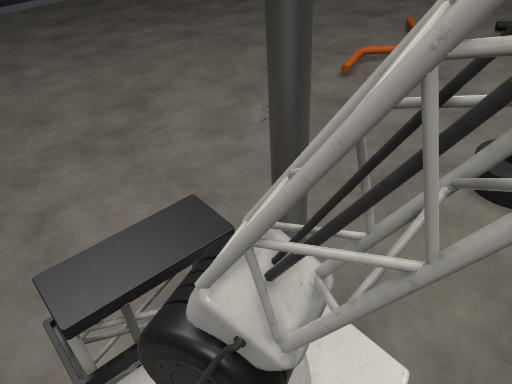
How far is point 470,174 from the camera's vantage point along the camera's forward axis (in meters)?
0.265

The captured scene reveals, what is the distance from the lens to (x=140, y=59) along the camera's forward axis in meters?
3.346

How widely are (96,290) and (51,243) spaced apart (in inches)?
51.19

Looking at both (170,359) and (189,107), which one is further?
(189,107)

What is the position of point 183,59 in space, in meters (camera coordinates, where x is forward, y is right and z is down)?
(3.295, -0.569, -1.040)

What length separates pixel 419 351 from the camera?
4.160 ft

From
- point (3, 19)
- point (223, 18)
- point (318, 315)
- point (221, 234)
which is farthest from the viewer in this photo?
point (3, 19)

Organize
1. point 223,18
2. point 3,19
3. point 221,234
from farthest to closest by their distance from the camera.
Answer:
point 3,19 → point 223,18 → point 221,234

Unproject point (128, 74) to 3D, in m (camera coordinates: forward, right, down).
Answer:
(3.113, -0.945, -0.871)

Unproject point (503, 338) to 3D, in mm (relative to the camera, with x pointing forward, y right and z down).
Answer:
(1287, 758, 449)

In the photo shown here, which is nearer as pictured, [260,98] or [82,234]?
[82,234]

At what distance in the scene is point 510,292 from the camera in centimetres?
141.8

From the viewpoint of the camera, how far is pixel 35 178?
2.104 meters

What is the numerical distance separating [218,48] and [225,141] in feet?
4.854

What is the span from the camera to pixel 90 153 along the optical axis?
2264 millimetres

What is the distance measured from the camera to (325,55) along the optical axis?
3.203 metres

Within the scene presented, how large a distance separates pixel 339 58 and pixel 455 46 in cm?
318.1

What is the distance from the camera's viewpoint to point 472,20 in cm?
14.5

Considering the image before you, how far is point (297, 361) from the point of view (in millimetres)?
336

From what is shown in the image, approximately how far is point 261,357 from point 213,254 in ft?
0.443

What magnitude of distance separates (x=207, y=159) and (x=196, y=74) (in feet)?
3.726

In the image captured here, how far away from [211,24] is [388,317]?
339.7 centimetres

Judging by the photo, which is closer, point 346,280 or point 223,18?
point 346,280
